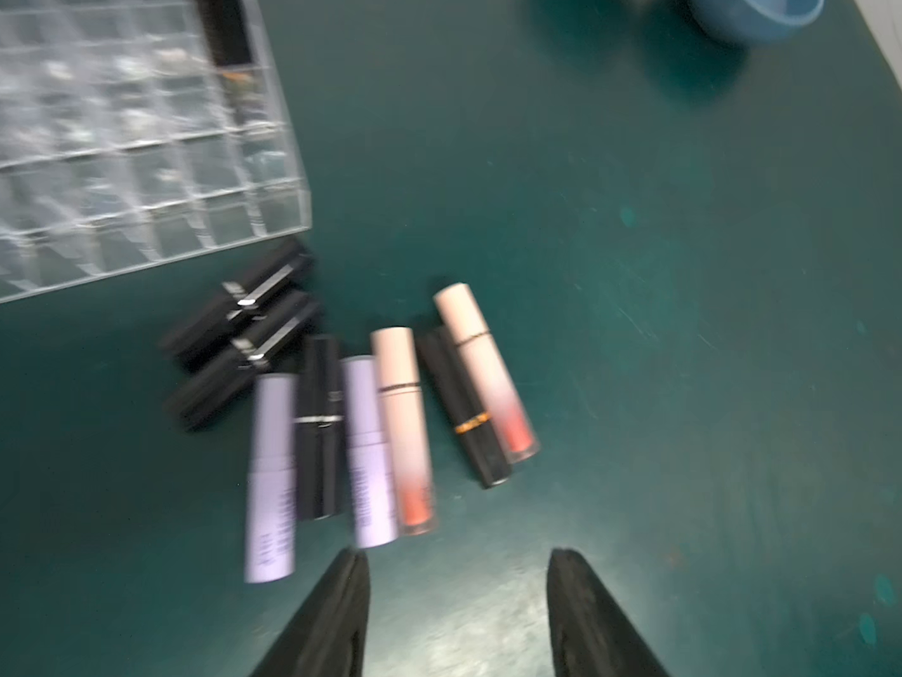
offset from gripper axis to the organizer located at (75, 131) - 184 mm left; 76 mm up
